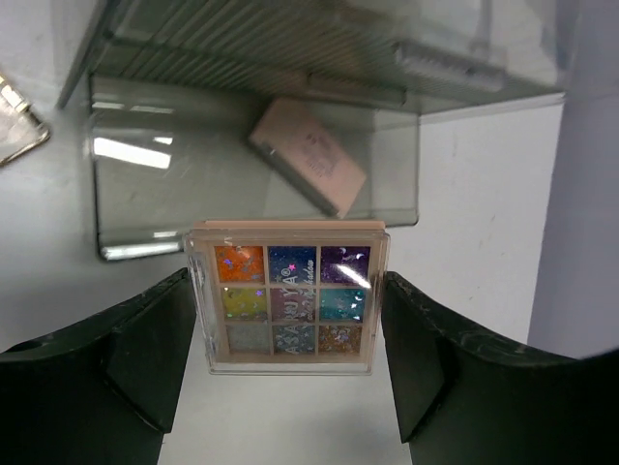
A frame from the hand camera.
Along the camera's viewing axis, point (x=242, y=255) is thirteen centimetres out.
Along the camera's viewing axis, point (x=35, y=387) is six centimetres out.
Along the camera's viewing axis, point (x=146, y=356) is ten centimetres out.
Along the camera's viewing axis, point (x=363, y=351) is fifteen centimetres out.
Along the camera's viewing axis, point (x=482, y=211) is forty-eight centimetres out.
